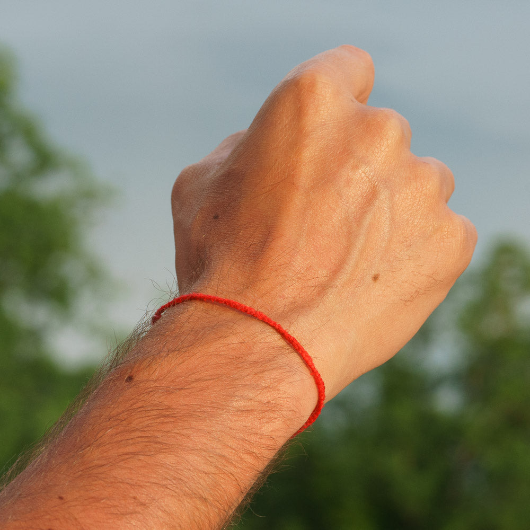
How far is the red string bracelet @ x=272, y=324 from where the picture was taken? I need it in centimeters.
about 32.3 centimeters
